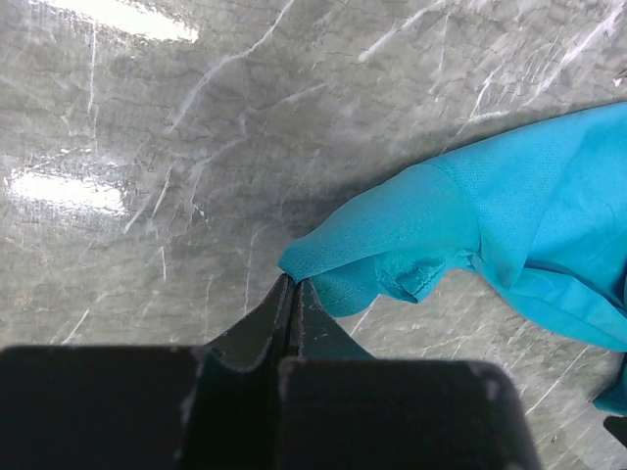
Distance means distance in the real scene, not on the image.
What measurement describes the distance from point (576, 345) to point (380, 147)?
1.013ft

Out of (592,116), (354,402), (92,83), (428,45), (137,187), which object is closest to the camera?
(354,402)

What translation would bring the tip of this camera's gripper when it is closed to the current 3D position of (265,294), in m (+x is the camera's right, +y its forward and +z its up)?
(-0.022, 0.085, -0.017)

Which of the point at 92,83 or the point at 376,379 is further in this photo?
the point at 92,83

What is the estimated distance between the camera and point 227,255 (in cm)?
21.7

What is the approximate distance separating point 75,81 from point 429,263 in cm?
19.9

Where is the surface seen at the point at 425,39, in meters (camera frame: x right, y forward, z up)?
(0.062, 0.207, 0.108)

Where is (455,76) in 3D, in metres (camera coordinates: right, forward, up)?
(0.083, 0.221, 0.093)

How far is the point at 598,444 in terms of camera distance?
18.70 inches

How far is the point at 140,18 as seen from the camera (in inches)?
6.39

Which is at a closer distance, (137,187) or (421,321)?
(137,187)

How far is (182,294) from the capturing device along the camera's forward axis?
21.7 centimetres

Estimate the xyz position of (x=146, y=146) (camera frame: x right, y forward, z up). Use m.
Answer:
(-0.079, 0.182, 0.043)

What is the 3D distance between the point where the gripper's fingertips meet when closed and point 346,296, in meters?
0.035

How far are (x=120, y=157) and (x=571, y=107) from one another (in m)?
0.282

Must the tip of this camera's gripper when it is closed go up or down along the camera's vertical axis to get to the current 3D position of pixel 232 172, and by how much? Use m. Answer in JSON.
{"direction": "up", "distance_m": 0.051}

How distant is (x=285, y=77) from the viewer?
19.1 centimetres

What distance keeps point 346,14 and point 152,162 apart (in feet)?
0.394

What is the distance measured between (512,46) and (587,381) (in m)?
0.369

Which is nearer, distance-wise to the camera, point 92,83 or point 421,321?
point 92,83

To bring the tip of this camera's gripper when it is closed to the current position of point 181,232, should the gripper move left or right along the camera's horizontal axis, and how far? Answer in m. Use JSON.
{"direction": "left", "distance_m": 0.063}

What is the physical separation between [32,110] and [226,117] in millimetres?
82

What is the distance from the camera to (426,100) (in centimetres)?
22.1

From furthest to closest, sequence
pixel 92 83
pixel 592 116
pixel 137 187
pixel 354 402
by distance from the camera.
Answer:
pixel 592 116 > pixel 137 187 > pixel 92 83 > pixel 354 402

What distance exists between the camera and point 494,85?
9.11 inches

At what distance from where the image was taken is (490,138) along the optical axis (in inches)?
9.28

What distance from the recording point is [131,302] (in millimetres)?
209
